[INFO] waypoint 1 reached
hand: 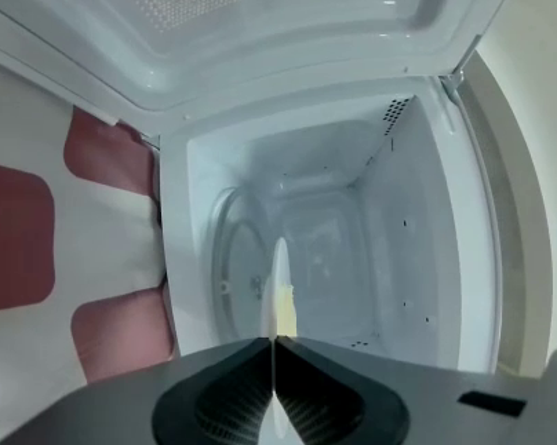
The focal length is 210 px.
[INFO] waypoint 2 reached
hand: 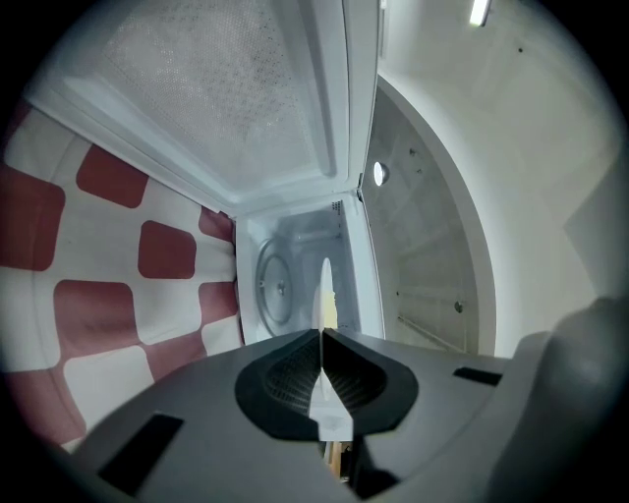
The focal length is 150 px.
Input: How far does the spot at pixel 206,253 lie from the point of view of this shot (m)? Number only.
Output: 0.206
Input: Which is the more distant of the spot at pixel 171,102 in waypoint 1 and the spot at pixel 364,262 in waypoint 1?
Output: spot at pixel 364,262 in waypoint 1
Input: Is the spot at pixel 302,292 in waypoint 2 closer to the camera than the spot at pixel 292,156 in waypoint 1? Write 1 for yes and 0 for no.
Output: 0
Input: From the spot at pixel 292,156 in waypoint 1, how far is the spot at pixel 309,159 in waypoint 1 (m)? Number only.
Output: 0.029
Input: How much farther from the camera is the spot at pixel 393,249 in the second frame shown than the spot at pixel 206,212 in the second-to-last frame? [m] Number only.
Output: 4.601
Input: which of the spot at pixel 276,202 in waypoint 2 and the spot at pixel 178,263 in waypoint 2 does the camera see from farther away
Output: spot at pixel 276,202 in waypoint 2
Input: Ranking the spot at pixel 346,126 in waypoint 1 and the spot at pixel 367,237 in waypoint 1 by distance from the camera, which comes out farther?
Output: spot at pixel 367,237 in waypoint 1
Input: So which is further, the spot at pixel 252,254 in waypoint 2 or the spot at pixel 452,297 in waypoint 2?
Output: spot at pixel 452,297 in waypoint 2
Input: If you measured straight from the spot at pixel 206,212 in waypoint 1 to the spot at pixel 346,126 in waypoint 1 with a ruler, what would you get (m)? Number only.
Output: 0.146
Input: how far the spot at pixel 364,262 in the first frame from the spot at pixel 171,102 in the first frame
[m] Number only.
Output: 0.362
